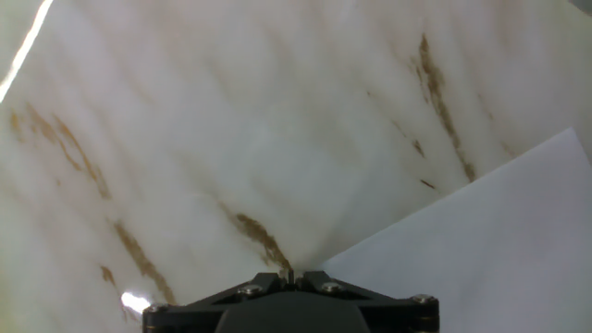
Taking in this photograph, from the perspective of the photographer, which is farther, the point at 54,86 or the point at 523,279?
the point at 523,279

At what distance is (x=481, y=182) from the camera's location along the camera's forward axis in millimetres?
267

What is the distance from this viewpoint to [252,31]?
9.77 inches

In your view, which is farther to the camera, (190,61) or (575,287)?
(575,287)

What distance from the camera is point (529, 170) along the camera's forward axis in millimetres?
267

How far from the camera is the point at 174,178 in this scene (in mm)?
258

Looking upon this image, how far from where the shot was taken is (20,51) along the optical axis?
24.4cm

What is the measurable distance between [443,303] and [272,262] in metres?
0.116

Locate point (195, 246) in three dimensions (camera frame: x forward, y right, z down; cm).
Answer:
(26.4, -6.5, 5.3)

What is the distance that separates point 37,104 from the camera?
24.8cm

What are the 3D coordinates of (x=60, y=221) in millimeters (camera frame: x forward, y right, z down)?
(258, -147, 36)

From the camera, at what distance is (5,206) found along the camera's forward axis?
10.07 inches

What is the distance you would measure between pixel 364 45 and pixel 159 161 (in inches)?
5.64

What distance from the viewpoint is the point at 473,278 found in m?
0.275

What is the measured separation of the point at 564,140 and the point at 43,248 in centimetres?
33.3

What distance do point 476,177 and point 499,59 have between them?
2.89 inches

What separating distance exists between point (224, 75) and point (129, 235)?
0.379 feet

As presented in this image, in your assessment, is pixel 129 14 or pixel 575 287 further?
pixel 575 287

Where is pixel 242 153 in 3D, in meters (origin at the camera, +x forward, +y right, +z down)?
(0.258, -0.035, -0.006)

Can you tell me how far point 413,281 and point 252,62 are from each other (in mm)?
173

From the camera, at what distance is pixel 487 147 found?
0.264m
